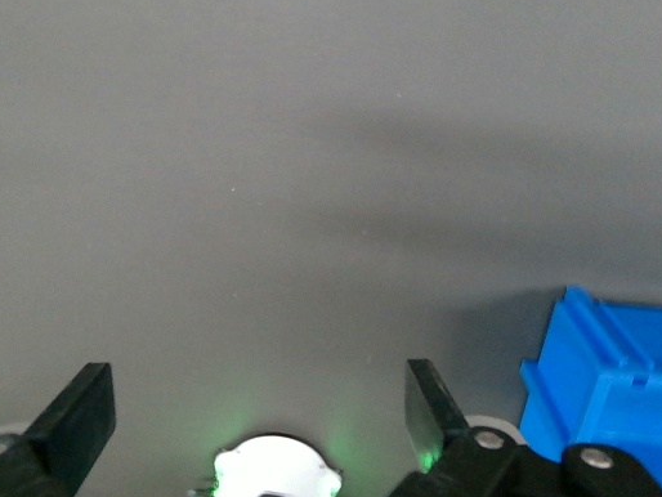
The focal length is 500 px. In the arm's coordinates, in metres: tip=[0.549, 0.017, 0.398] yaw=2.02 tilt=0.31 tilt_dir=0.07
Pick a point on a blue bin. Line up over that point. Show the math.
Blue bin: at (613, 380)
Going straight down, the gripper lands at: (325, 124)
Error right in the picture ≈ 0.275 m
Error up in the picture ≈ -0.209 m
Picture right, in the arm's axes = (cos(yaw), sin(yaw)) = (cos(2.02), sin(2.02)) = (-0.434, 0.901)
Picture up, in the arm's axes = (-sin(yaw), cos(yaw)) = (-0.901, -0.434)
Move = error right · picture right + error up · picture up = 0.275 · (-0.434, 0.901) + (-0.209) · (-0.901, -0.434) = (0.069, 0.338) m
Target = tip + move = (0.549, 0.017) + (0.069, 0.338) = (0.618, 0.355) m
Distance to move = √(0.069² + 0.338²) = 0.345 m
Lined up already (within 0.02 m)? 0.345 ≥ 0.02, so no
